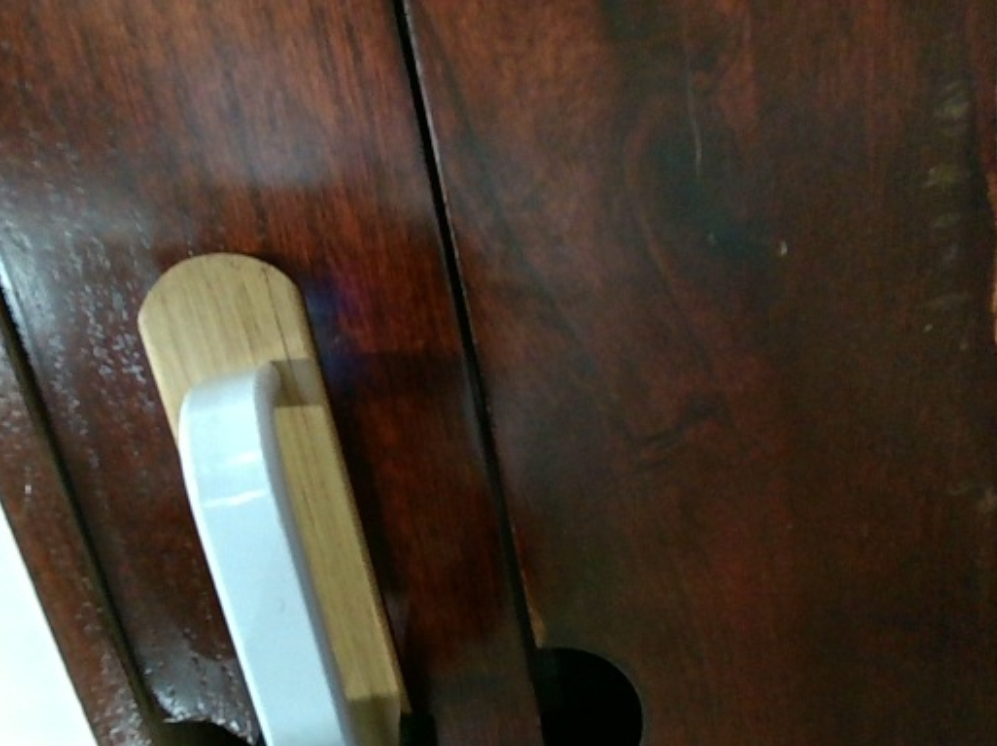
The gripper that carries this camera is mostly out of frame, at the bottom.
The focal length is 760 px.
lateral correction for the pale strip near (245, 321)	left by 0.6 inches
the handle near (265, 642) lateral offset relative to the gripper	left by 0.4 inches
